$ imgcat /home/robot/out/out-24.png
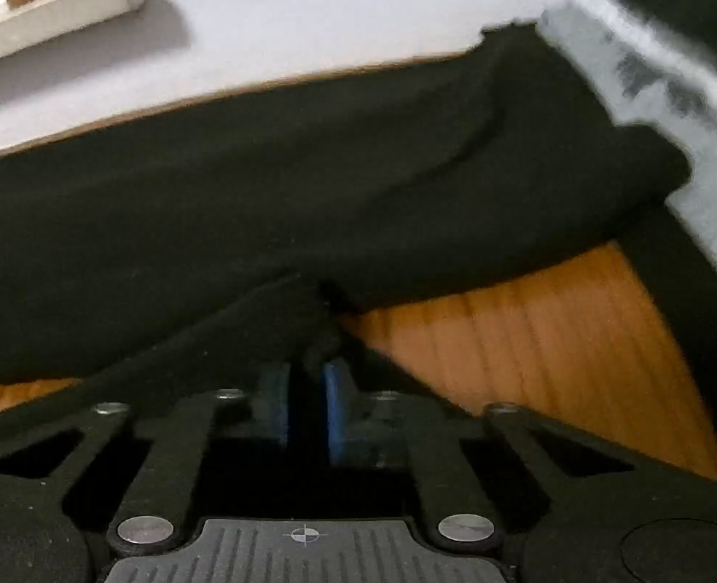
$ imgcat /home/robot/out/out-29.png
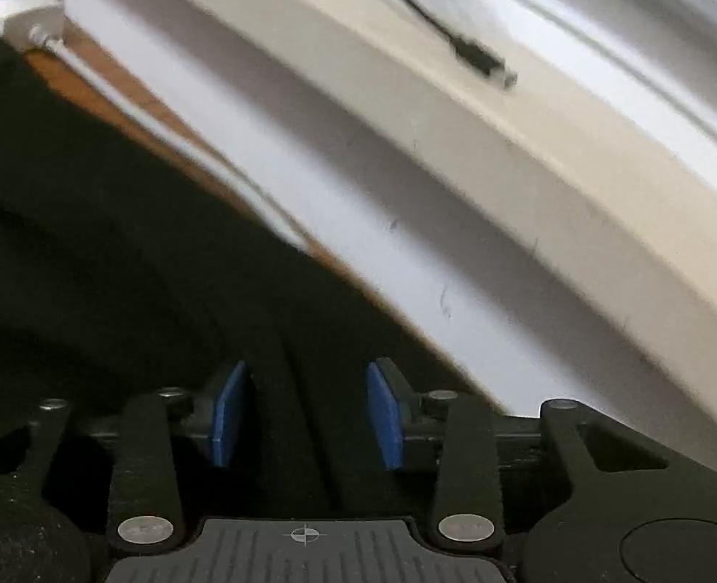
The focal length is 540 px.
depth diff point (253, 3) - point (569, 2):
-49 mm
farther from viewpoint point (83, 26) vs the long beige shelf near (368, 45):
point (83, 26)
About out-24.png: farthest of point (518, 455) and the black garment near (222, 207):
the black garment near (222, 207)
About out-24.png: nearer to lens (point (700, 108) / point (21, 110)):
point (700, 108)
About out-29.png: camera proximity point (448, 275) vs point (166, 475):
point (166, 475)
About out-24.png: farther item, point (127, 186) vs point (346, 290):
point (127, 186)
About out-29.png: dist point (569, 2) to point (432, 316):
171 mm
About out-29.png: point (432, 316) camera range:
238 mm
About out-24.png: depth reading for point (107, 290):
219 mm
